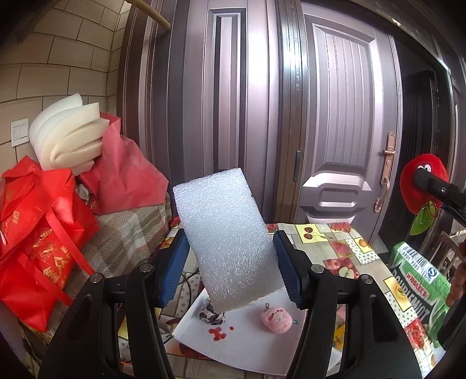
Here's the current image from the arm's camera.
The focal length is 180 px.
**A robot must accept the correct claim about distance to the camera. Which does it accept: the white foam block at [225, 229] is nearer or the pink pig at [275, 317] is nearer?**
The white foam block is nearer.

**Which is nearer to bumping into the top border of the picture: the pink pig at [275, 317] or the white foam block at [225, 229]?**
The white foam block.

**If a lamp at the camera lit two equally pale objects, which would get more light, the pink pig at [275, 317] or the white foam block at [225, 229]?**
The white foam block.

